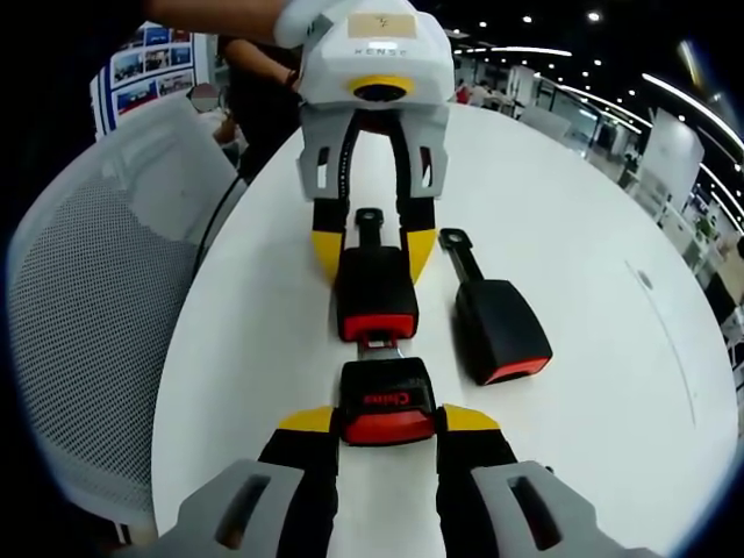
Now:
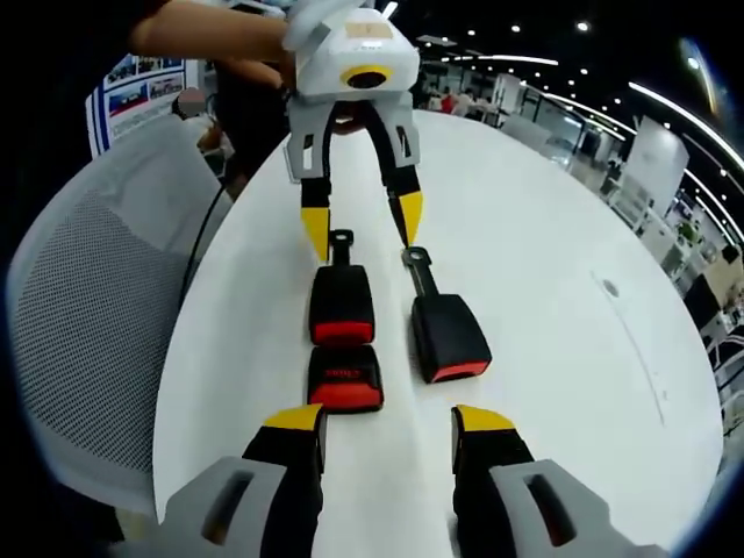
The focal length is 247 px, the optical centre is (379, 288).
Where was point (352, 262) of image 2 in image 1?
[384, 243]
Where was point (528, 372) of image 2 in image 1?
[578, 369]
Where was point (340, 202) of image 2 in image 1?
[365, 184]
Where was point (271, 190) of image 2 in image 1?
[287, 178]
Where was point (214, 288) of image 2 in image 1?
[224, 276]
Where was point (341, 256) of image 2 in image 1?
[369, 237]
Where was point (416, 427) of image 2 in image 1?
hidden
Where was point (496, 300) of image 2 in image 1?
[542, 289]
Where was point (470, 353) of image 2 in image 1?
[529, 349]
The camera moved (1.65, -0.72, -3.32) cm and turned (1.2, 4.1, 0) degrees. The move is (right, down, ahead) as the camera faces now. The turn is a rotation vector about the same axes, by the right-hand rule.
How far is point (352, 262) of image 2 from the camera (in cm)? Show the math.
In image 1: (384, 243)
Lens distortion: small
With the camera's turn undone = (384, 243) rotated by (-1.2, -4.1, 0) degrees = (366, 248)
Shift in x = 366 - 352 = 14 px
Pixels from centre = 366 - 379 = -13 px
Depth = (focal length * move right - pixels from centre * move ahead) / shift = (247 * 1.65 - (-13) * (-3.32)) / 14 = (407.55 - 43.16) / 14 = 364.39 / 14 = 26.0 cm
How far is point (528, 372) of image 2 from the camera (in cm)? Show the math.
In image 1: (578, 369)
Lens distortion: too large to triangulate
Depth: about 19.2 cm
